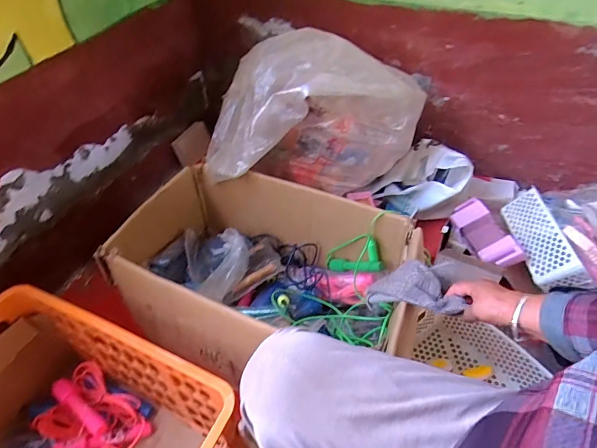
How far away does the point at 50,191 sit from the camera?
3.166 feet

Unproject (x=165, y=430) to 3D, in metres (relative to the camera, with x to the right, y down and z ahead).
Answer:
(-0.264, 0.411, 0.783)

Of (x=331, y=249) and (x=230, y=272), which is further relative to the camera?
(x=331, y=249)

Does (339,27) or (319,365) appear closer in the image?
(319,365)

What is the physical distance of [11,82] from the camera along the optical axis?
2.704ft

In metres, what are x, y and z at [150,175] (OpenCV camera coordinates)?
(-0.485, -0.161, 1.297)

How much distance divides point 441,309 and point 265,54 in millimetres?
682

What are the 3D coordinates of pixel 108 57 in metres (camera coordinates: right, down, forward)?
(-0.513, -0.448, 1.064)

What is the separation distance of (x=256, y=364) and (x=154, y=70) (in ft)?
3.786

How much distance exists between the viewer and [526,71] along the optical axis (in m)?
1.005

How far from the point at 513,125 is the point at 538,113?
0.070 meters

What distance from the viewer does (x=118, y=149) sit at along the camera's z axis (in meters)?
1.141

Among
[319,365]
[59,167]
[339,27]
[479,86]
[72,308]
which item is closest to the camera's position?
[319,365]

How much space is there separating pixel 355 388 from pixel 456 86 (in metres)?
1.008

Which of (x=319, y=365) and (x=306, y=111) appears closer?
(x=319, y=365)

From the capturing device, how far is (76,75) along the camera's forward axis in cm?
97.6

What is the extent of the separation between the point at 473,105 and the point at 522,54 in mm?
176

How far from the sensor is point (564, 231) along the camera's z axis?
88.4 centimetres

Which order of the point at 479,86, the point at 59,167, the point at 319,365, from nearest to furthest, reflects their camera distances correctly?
the point at 319,365
the point at 59,167
the point at 479,86

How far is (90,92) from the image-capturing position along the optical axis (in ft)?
3.394

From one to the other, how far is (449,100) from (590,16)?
1.147ft

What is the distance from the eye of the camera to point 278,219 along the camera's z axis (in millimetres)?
953

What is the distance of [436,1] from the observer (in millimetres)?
1034
